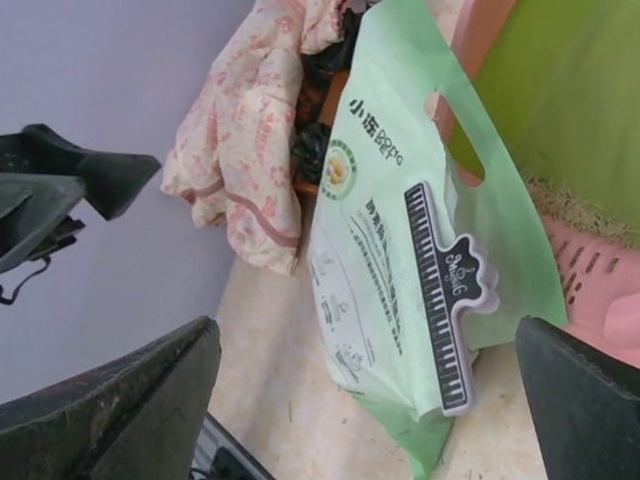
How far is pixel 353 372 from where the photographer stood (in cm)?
37.8

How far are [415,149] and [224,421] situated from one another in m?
0.581

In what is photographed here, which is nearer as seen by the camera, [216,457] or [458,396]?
[458,396]

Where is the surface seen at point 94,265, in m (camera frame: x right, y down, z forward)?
(-0.349, 0.041, 0.834)

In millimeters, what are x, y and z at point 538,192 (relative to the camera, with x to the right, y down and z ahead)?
(200, -44, 440)

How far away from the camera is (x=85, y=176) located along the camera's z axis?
0.451 meters

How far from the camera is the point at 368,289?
0.381m

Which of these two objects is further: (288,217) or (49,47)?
(49,47)

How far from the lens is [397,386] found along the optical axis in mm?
333

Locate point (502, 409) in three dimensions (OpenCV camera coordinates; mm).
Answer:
(158, 147, 414)

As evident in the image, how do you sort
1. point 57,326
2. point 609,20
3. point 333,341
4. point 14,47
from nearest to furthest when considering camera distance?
1. point 333,341
2. point 609,20
3. point 14,47
4. point 57,326

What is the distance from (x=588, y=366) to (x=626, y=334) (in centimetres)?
20.9

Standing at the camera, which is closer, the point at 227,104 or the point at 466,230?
the point at 466,230

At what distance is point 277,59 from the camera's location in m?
0.678

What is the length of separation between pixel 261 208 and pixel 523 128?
1.241 ft

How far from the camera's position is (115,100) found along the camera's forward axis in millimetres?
819

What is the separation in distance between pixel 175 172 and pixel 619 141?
638mm

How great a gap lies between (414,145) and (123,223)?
2.071 ft

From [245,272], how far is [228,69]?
31.8cm

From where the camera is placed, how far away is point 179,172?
81.7cm

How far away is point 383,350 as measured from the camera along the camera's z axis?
351mm

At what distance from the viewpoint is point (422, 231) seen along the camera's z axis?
0.314 metres

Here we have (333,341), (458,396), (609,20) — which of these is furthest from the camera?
(609,20)
